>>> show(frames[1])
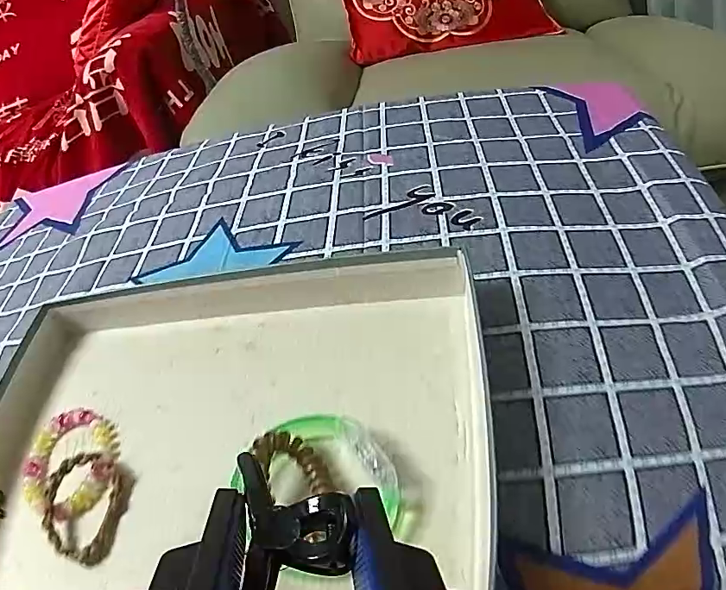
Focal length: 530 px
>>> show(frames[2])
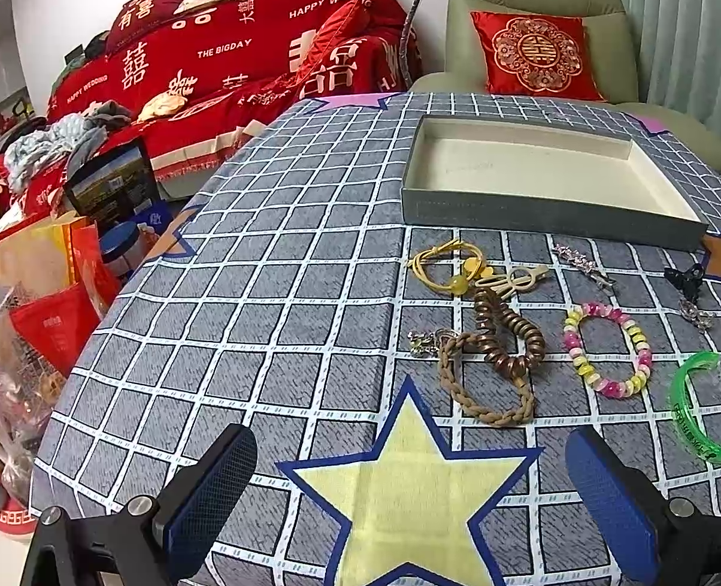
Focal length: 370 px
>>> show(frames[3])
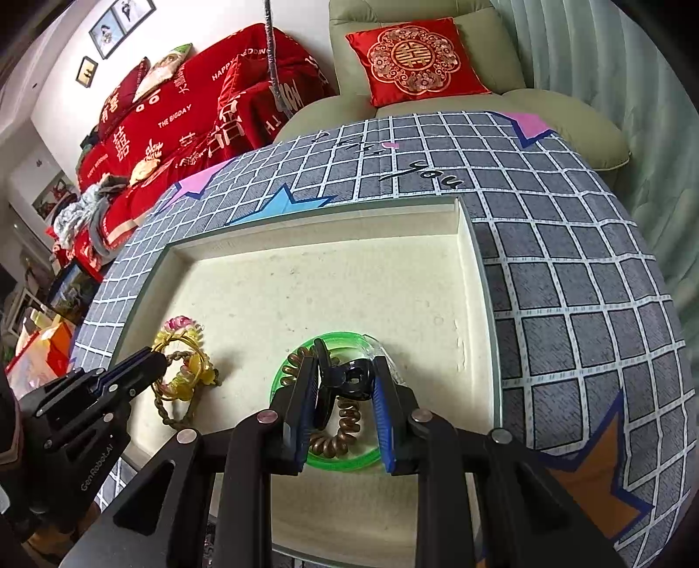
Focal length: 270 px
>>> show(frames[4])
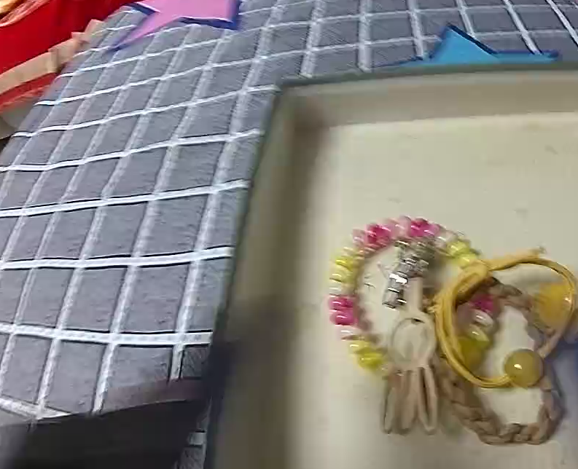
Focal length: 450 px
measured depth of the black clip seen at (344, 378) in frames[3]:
12 centimetres
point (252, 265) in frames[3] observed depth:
23 centimetres
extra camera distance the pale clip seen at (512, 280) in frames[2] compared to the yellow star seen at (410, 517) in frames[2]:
9 centimetres
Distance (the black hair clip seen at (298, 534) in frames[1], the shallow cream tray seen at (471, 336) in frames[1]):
17 centimetres
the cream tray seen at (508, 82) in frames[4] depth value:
20 centimetres
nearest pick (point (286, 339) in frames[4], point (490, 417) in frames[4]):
point (490, 417) in frames[4]
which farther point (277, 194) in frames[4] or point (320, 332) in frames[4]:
point (277, 194) in frames[4]
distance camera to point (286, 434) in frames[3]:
7 centimetres
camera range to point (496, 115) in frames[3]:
29 centimetres
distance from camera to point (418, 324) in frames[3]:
16 centimetres
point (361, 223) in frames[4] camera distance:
20 centimetres
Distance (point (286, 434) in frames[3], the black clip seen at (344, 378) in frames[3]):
5 centimetres
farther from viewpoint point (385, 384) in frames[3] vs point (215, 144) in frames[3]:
point (215, 144) in frames[3]
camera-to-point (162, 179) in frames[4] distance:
26 centimetres
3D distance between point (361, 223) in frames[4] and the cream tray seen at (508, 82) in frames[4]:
11 centimetres
